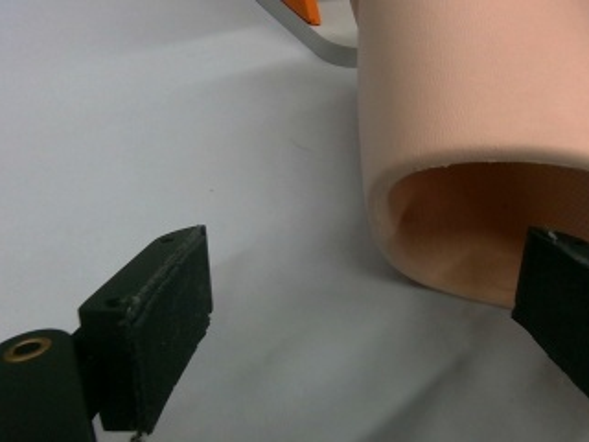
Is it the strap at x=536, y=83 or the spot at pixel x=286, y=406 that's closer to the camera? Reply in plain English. In the depth comparison of the strap at x=536, y=83 and the spot at pixel x=286, y=406, the closer one is the strap at x=536, y=83.
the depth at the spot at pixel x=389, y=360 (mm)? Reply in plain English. The spot at pixel x=389, y=360 sits 123 mm from the camera.
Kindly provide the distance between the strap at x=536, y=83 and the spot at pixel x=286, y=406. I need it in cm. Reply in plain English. The strap at x=536, y=83 and the spot at pixel x=286, y=406 sit about 10.4 cm from each other.
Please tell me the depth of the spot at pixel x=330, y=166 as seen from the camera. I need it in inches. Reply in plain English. The spot at pixel x=330, y=166 has a depth from the camera of 6.8 in.
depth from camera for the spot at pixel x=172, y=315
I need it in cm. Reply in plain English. The spot at pixel x=172, y=315 sits 7.9 cm from the camera.
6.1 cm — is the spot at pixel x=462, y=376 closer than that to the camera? no
